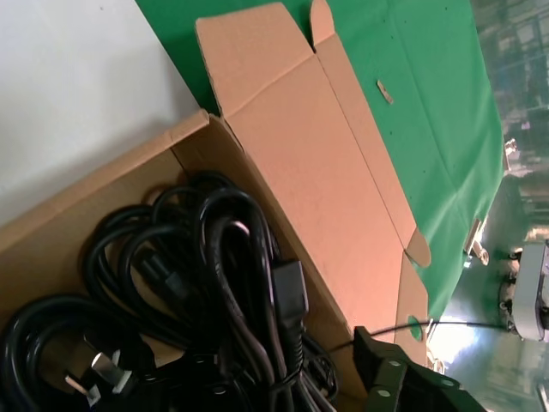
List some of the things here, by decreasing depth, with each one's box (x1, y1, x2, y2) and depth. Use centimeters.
1. cardboard box: [0, 0, 430, 348], 23.0 cm
2. black power cable: [0, 295, 154, 411], 13.1 cm

